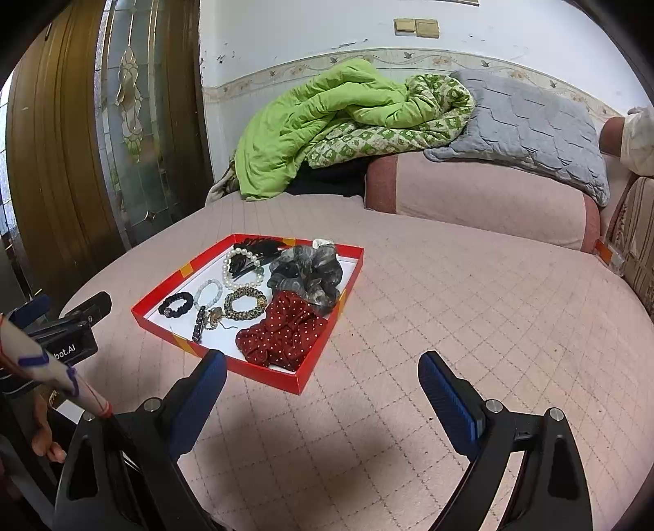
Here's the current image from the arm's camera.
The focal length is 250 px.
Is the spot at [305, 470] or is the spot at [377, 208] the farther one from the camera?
the spot at [377, 208]
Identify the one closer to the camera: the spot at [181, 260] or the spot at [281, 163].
the spot at [181, 260]
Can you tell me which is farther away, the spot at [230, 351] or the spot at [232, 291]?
the spot at [232, 291]
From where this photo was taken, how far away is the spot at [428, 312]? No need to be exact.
31 cm
